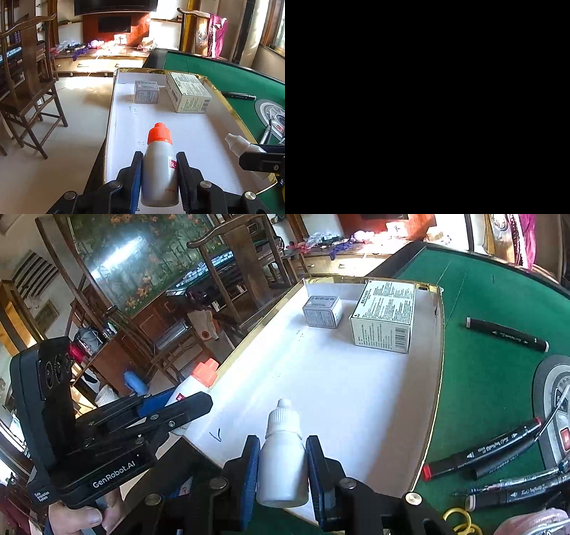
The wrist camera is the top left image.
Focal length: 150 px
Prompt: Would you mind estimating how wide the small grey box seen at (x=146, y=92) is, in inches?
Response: ~1.8in

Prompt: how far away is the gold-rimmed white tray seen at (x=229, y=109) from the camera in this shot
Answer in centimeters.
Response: ~28.3cm

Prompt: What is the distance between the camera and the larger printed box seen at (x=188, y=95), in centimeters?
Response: ~27.0cm

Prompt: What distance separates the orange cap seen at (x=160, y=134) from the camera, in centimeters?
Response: ~11.6cm

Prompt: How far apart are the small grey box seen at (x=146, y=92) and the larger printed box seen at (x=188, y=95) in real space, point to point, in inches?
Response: ~3.1in

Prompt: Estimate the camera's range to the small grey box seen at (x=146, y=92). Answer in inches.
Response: ~10.9in

